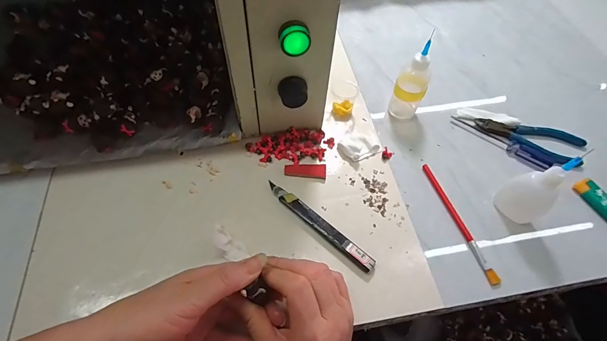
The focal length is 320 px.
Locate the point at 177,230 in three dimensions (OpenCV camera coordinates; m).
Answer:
(-0.136, 0.065, 0.343)

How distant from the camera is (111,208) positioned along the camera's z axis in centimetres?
35.3

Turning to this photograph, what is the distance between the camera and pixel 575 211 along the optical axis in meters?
0.366

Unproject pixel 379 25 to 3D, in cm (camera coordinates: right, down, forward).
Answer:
(12.4, -23.9, 53.6)

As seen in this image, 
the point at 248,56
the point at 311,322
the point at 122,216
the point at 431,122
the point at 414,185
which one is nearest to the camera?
the point at 311,322

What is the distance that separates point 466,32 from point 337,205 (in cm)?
38.1

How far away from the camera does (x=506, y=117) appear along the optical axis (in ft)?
1.425

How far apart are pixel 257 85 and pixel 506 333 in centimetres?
55.9

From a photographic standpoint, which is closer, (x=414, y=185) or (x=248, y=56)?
(x=248, y=56)

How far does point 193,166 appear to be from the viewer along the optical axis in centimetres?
38.6

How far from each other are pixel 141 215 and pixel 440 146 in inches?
14.48

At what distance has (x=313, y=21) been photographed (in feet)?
0.963

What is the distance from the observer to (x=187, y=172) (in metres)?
0.380

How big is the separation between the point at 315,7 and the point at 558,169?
0.264 metres

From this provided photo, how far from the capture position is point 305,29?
0.287 metres

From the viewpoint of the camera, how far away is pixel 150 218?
0.350m

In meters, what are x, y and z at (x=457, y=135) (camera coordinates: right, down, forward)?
(0.200, -0.046, 0.427)

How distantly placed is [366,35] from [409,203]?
29.8 cm

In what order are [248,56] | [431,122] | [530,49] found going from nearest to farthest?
1. [248,56]
2. [431,122]
3. [530,49]

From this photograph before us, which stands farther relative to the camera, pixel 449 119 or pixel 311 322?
pixel 449 119

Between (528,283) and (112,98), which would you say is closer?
(528,283)

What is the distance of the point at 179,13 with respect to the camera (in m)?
0.446

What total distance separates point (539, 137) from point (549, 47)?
21.7cm
